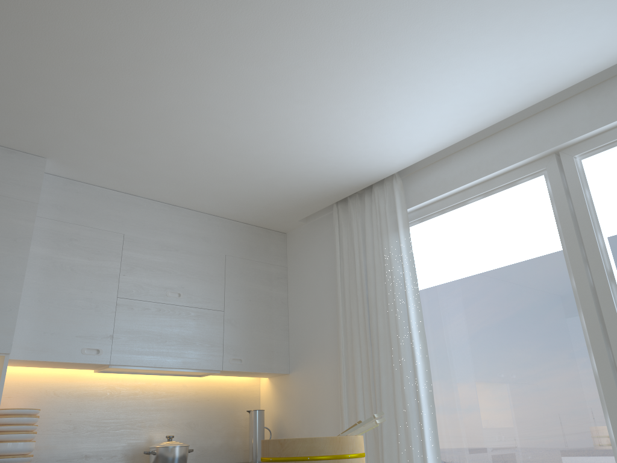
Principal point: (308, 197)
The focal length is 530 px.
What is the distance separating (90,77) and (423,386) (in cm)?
245

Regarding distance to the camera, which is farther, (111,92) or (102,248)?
(102,248)

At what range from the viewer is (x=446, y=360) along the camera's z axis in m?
3.18

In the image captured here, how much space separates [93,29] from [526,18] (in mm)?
1859

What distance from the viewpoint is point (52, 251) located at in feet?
10.7

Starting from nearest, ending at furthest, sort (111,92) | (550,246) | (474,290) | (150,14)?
(150,14), (111,92), (550,246), (474,290)

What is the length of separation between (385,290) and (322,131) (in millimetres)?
1140

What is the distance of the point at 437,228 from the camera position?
347 centimetres

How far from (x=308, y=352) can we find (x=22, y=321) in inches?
76.5

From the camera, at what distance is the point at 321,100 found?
2.81 m

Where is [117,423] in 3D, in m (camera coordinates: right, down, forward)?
(-1.27, 1.50, 3.54)

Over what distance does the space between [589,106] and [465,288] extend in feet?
4.00

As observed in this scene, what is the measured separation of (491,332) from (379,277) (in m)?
0.80

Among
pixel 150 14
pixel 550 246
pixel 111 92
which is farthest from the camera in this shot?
pixel 550 246

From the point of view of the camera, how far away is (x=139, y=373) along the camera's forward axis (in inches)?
143

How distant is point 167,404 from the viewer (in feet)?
12.5

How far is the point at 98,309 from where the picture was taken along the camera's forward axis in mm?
3332

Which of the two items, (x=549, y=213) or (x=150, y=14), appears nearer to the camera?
(x=150, y=14)

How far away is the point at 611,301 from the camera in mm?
2530

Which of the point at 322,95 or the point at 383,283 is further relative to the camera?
the point at 383,283

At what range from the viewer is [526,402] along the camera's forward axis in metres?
2.75

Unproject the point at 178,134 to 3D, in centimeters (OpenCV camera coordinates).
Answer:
(-74, -36, 305)

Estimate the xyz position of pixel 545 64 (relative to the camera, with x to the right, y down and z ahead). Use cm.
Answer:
(116, -65, 261)
